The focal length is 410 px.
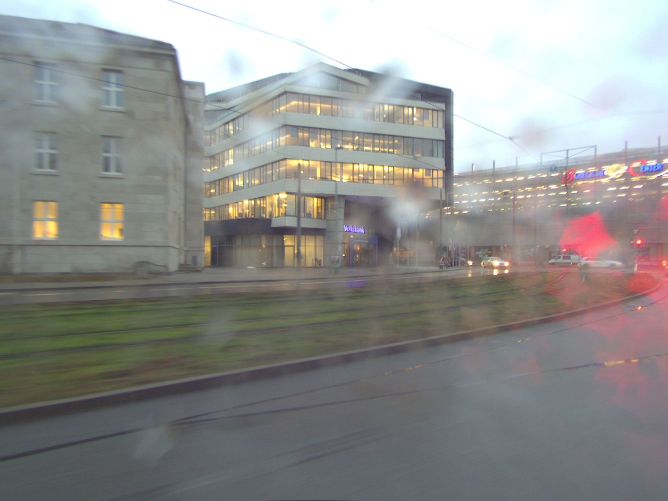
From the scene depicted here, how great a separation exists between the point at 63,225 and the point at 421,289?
1872 centimetres

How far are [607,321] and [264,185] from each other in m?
43.4

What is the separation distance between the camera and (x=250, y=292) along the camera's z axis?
45.7 ft

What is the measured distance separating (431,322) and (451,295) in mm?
5940

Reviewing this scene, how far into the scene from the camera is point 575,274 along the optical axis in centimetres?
2964

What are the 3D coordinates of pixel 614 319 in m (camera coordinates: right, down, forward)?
(6.32, 1.50, 9.62)

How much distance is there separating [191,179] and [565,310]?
30.9 m

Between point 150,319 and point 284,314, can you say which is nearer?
point 150,319

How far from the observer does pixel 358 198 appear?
180 ft

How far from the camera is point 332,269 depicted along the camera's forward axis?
29162mm

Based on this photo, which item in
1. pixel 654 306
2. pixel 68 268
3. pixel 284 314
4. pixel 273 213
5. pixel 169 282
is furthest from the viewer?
pixel 273 213

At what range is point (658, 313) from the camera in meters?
10.8

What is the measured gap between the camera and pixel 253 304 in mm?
10349

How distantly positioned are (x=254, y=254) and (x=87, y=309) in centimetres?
3907

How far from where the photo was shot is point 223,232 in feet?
163

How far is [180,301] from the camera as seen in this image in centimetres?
1111

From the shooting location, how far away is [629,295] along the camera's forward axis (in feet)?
47.4

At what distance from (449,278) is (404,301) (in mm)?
13147

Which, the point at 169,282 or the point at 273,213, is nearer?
the point at 169,282

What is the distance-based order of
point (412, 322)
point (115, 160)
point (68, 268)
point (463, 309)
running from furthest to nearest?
point (115, 160), point (68, 268), point (463, 309), point (412, 322)

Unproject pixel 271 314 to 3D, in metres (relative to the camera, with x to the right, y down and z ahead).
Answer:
(-1.38, 1.34, 8.89)

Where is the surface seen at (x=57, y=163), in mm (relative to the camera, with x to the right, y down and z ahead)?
(-14661, -4455, 21134)

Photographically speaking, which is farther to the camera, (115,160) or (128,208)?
(115,160)
